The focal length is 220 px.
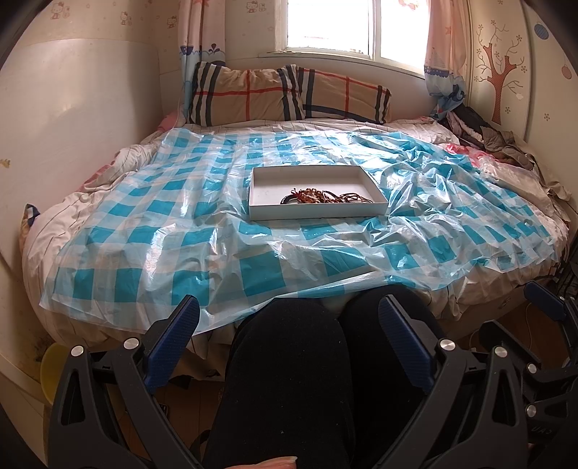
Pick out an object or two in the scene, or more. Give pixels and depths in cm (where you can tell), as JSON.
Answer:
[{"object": "bed", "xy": [43, 231]}, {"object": "blue-and-white checked plastic sheet", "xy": [181, 231], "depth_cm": 38.8}, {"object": "white shallow box", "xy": [318, 213], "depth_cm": 44.0}]

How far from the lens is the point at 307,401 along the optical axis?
0.148 m

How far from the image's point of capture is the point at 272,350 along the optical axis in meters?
0.192

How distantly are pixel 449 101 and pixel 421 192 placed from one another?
130.6 cm

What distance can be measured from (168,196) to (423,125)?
1.457 meters

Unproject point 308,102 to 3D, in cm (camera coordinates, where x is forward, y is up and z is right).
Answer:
(110.6, 75.4, 12.1)

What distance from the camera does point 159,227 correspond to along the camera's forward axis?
1.254 ft

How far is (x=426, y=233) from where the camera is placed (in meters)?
0.375

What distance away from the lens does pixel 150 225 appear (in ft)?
1.239

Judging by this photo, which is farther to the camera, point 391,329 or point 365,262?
point 365,262

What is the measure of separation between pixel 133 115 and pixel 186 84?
336 millimetres

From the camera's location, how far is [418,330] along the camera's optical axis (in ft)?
0.240

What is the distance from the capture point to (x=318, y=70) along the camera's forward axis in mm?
1080

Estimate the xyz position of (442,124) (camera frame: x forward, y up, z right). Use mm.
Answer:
(1165, 792, 1112)

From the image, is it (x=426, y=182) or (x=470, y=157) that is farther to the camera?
(x=470, y=157)

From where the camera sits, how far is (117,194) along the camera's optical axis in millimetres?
465

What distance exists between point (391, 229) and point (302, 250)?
19.3cm

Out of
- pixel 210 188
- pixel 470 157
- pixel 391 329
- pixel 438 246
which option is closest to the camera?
pixel 391 329
